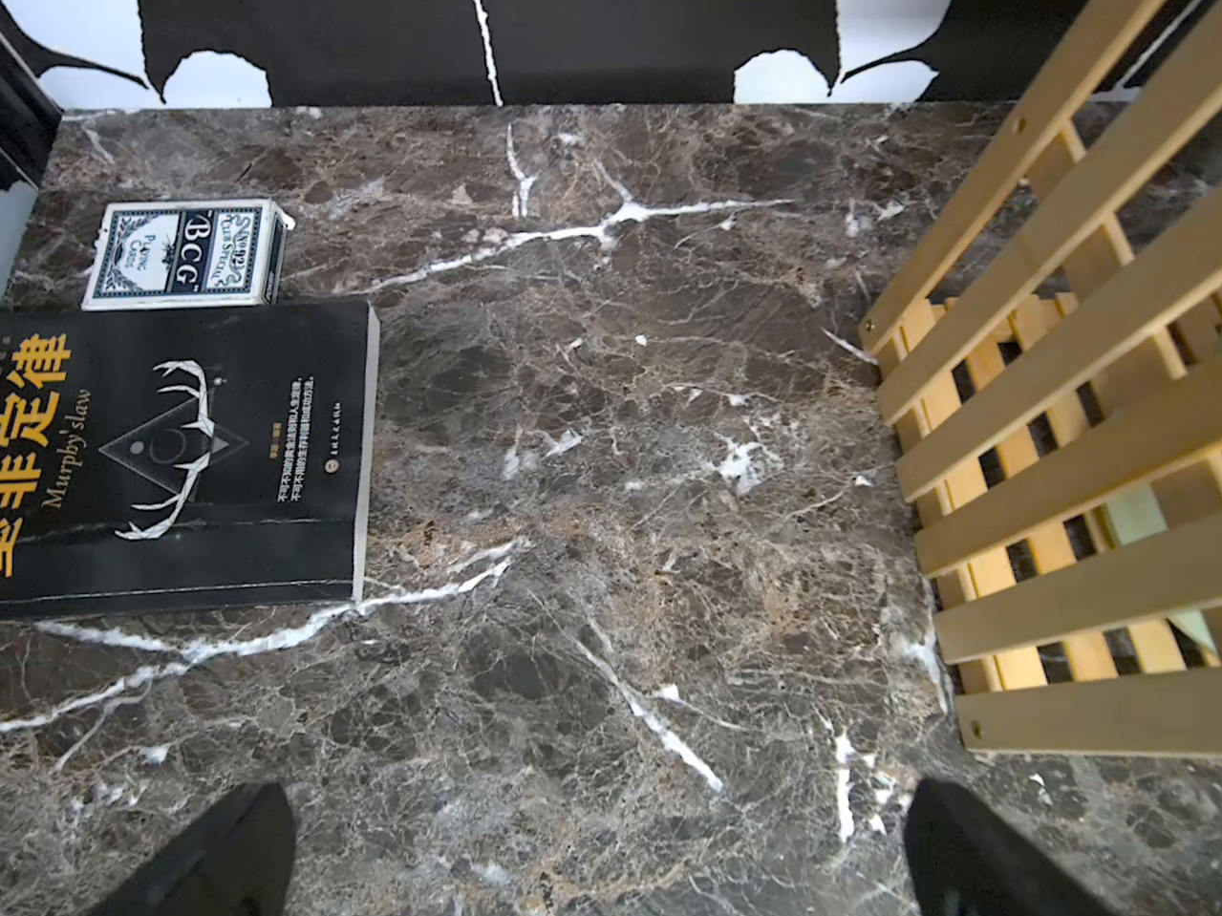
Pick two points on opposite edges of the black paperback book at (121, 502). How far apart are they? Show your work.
Real span ≈ 14.6 cm
Opposite edges: (114, 312), (125, 611)
Apparent span = √((125 - 114)² + (611 - 312)²) = 299 px
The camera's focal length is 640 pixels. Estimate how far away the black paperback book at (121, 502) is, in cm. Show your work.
Distance = focal length × real span / apparent span = 640 × 14.6 / 299 = 31.3 cm
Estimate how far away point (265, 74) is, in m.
0.401
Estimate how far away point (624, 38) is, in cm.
40.0
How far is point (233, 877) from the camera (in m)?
0.079
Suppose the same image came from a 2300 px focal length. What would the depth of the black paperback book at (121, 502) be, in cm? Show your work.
Distance = focal length × real span / apparent span = 2300 × 14.6 / 299 = 112.3 cm
